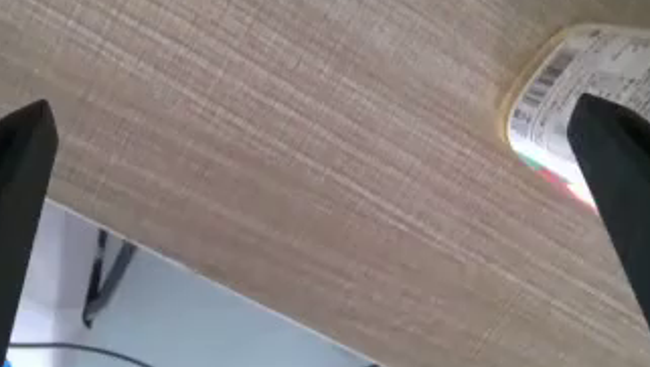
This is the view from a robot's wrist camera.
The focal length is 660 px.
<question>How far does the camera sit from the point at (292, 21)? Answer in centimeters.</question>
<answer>Somewhere near 23.8 cm.</answer>
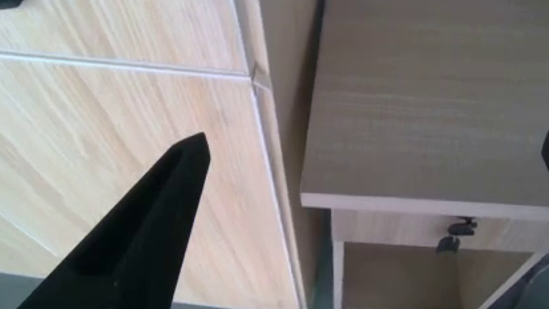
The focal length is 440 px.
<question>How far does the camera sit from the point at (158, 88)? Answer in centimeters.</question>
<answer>Somewhere near 38.9 cm.</answer>
